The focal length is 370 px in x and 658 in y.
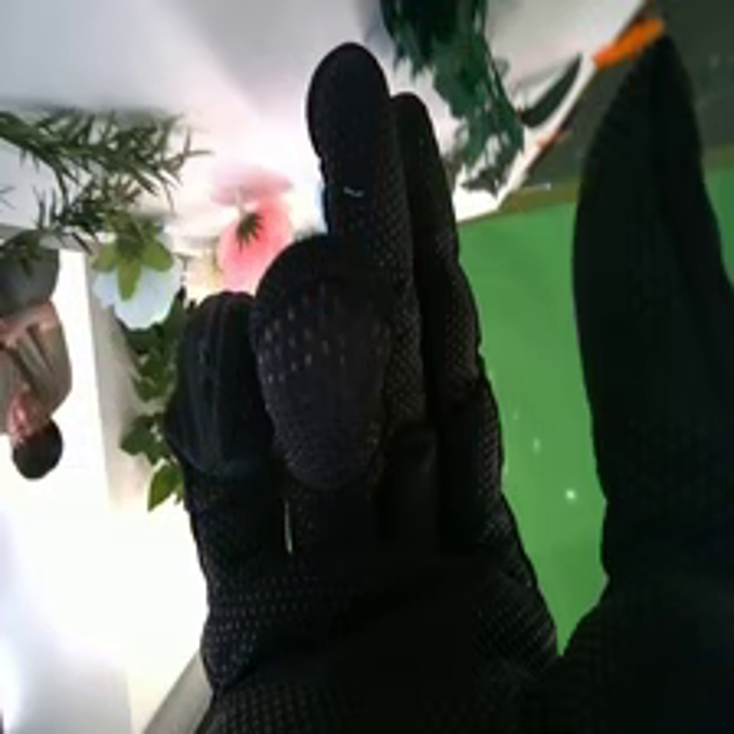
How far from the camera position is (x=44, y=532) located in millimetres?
2505

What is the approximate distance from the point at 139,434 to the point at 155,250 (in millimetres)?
2941

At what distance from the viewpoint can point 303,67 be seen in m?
0.132

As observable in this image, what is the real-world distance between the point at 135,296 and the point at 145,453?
9.764 feet

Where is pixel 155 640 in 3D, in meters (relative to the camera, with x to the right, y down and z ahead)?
(-1.640, 1.186, 2.800)

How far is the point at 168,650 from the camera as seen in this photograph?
2905 mm

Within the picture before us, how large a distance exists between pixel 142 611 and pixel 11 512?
2.989 feet

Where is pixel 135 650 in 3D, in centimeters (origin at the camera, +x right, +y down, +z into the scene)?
(-169.2, 116.1, 264.5)

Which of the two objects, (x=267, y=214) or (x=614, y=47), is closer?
(x=614, y=47)

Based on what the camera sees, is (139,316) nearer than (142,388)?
Yes

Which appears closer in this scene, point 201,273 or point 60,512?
point 201,273

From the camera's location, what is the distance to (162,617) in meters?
2.864

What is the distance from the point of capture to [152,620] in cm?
278.8

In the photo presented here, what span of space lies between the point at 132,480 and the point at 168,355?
57.0cm

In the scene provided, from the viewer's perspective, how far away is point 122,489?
260.3 centimetres

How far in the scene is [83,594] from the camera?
252.1 cm

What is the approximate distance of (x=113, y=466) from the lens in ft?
8.352

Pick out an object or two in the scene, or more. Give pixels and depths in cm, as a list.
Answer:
- pink flower [253, 247]: 22.5 cm
- white flower [145, 293]: 22.1 cm
